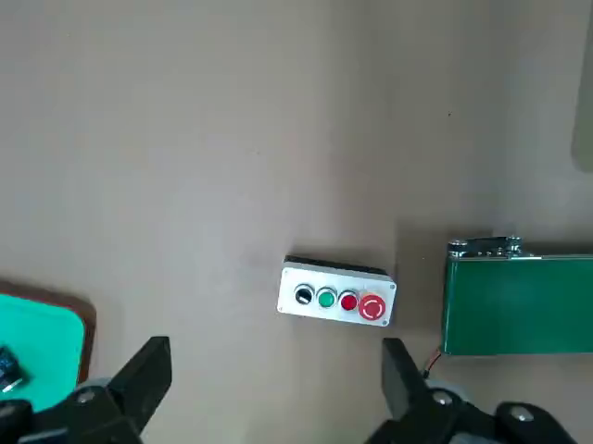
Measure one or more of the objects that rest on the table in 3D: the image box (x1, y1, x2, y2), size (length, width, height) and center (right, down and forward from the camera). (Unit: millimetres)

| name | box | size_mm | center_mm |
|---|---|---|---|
| push button control box | [277, 256, 397, 327] | [168, 76, 86] | [60, 103, 553] |

